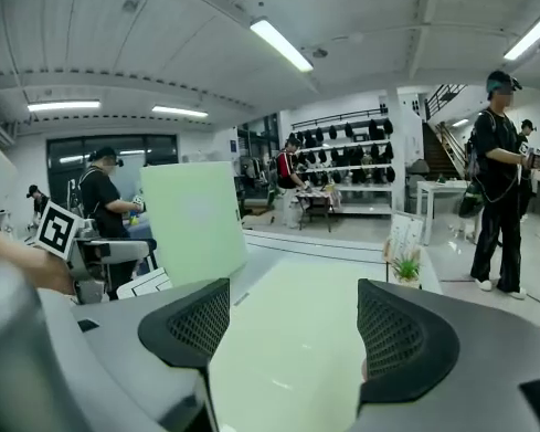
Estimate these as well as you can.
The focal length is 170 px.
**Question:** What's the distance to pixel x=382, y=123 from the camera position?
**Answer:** 217.5 cm

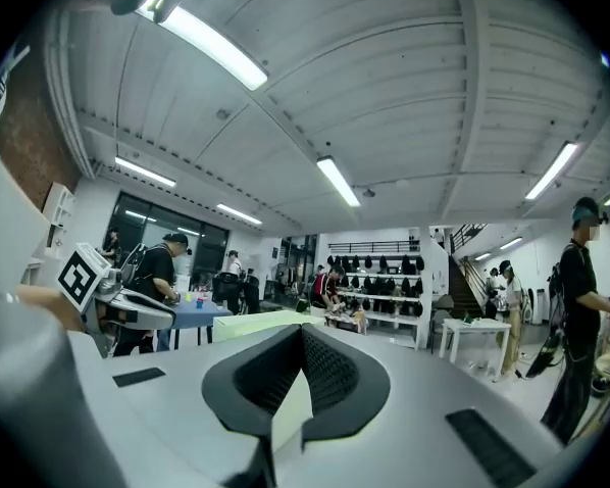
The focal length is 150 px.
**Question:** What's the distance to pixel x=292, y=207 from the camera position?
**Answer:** 372.8 cm

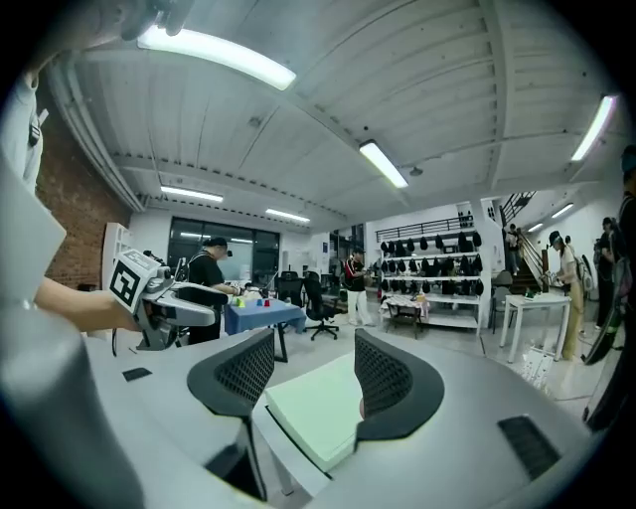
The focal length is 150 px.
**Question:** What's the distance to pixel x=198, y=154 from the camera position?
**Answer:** 173.0 cm

